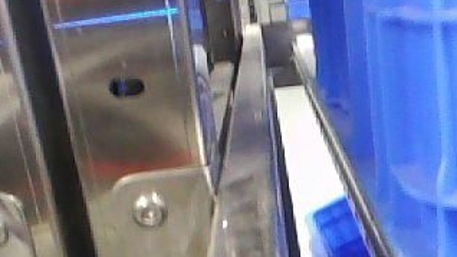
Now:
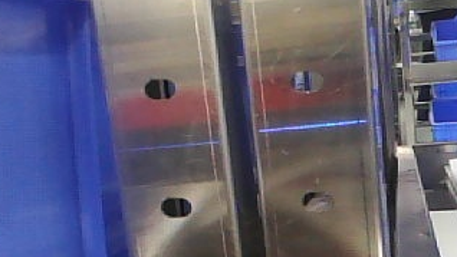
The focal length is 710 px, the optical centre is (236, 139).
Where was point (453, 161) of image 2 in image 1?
[300, 37]
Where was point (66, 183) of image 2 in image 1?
out of view
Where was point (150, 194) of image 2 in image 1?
out of view
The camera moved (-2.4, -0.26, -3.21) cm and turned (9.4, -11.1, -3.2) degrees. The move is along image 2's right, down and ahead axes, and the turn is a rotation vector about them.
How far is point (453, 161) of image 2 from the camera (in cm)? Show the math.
In image 1: (300, 37)
Lens distortion: small
Corrected for the turn = (300, 37) rotated by (-9.4, 11.1, 3.2) degrees = (444, 161)
Parallax in x = 444 - 453 = -9 px, too small to triangulate
Estimated depth: about 101.7 cm
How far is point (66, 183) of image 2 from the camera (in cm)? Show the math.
In image 1: out of view, so can't triangulate
Estimated depth: about 34.5 cm
